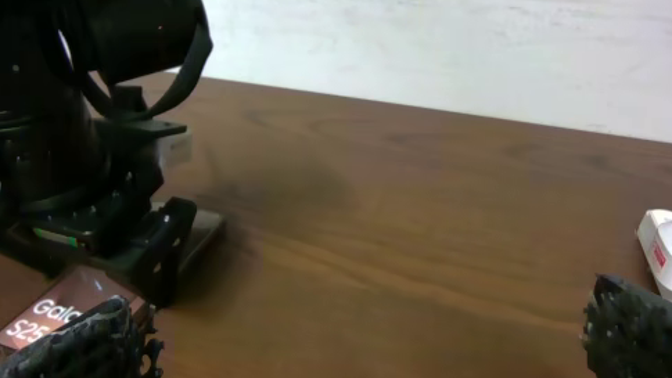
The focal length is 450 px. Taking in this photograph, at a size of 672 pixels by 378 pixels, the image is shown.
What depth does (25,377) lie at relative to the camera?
68mm

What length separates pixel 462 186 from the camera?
45.1 centimetres

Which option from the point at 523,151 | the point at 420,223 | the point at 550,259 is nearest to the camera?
the point at 550,259

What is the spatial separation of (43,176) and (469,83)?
19.01 inches

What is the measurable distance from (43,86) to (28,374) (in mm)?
181

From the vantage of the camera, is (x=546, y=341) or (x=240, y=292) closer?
(x=546, y=341)

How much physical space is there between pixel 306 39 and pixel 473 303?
429mm

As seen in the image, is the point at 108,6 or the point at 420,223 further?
the point at 420,223

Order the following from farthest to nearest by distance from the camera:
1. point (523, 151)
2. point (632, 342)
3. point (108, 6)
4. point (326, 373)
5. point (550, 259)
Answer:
point (523, 151)
point (550, 259)
point (326, 373)
point (108, 6)
point (632, 342)

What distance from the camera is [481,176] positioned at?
46.6 centimetres

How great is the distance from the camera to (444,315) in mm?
316

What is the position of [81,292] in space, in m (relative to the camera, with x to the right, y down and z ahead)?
(-0.164, 0.067, 0.297)

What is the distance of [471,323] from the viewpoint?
0.309 m

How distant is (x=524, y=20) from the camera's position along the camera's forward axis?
50.5cm

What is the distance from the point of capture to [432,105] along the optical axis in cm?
60.0

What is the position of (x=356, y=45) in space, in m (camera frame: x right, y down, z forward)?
(0.028, -0.193, 0.591)

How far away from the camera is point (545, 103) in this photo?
1.797ft

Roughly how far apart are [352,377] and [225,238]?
167mm

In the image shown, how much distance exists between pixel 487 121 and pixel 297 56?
275 millimetres

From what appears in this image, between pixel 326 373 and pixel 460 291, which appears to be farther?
pixel 460 291

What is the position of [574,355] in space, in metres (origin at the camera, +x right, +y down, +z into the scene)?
(0.153, 0.106, 0.287)

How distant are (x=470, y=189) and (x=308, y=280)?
0.647 feet

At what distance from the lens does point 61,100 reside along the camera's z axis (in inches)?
8.55
